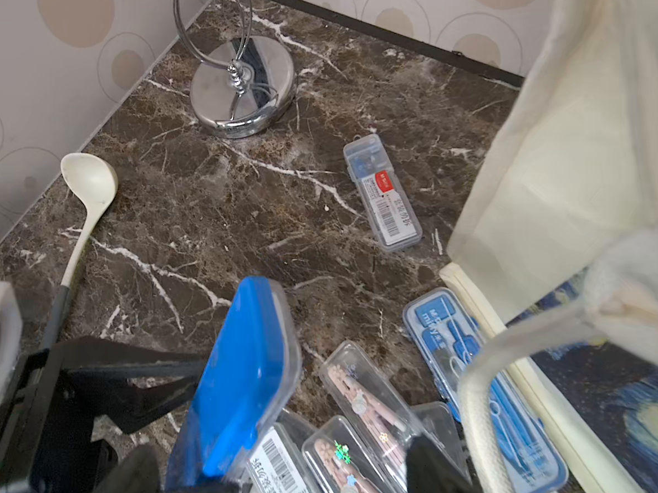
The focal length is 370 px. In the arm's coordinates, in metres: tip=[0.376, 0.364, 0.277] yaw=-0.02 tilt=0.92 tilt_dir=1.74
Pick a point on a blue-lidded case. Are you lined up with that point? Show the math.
Blue-lidded case: pixel (250, 378)
Spot straight below the gripper: (350, 440)
Gap right in the picture ~ -0.017 m
Gap up in the picture ~ 0.022 m
Picture right, in the arm's axes = (cos(yaw), sin(yaw)) = (cos(-0.02), sin(-0.02)) = (1.000, -0.020)
Picture up, in the arm's axes = (-sin(yaw), cos(yaw)) = (0.020, 1.000)
Move = gap right * picture right + gap up * picture up = -0.017 * (1.000, -0.020) + 0.022 * (0.020, 1.000) = (-0.017, 0.022) m
Goal = tip + move = (0.376, 0.364) + (-0.017, 0.022) = (0.359, 0.386) m
Length of the move = sqrt((-0.017)**2 + 0.022**2) = 0.028 m
Lined up (within 0.02 m)? 0.028 >= 0.02, so no
